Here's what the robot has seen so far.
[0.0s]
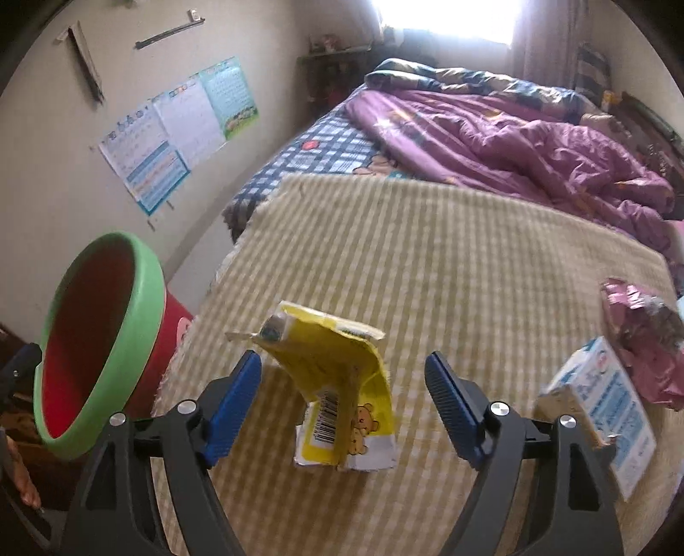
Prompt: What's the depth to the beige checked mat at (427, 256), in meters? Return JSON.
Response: {"value_m": 0.194}

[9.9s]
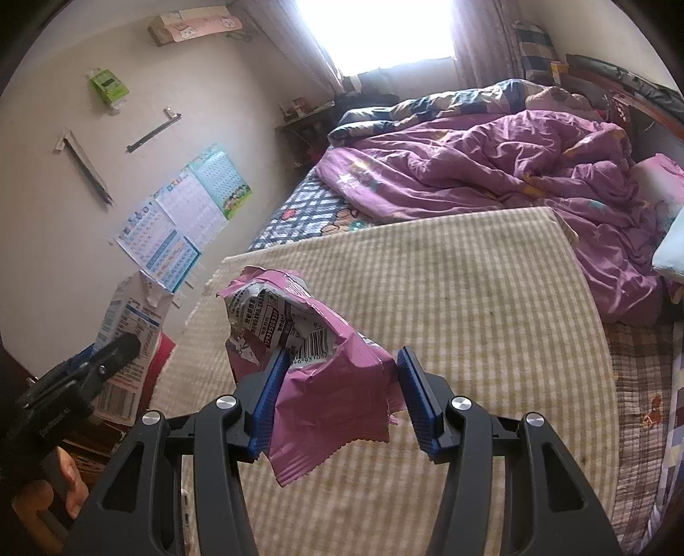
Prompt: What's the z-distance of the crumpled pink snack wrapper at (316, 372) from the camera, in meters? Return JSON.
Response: {"value_m": 0.097}

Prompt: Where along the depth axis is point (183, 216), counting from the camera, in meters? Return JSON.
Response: {"value_m": 1.553}

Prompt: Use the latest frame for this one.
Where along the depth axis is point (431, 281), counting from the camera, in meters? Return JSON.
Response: {"value_m": 0.257}

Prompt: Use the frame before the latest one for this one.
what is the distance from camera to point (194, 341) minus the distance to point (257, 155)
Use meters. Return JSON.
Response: {"value_m": -1.635}

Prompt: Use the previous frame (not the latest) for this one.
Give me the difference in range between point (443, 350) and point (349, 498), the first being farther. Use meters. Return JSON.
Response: {"value_m": 0.040}

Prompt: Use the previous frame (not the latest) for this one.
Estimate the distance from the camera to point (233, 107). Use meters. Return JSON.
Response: {"value_m": 1.419}

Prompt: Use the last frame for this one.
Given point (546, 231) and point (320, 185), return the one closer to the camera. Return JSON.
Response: {"value": "point (546, 231)"}

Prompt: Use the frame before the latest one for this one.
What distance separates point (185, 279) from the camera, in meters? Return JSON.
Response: {"value_m": 1.356}

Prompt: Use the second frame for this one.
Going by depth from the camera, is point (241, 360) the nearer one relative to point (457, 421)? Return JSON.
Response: {"value": false}

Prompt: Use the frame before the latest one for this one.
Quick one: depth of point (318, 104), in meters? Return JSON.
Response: {"value_m": 2.186}

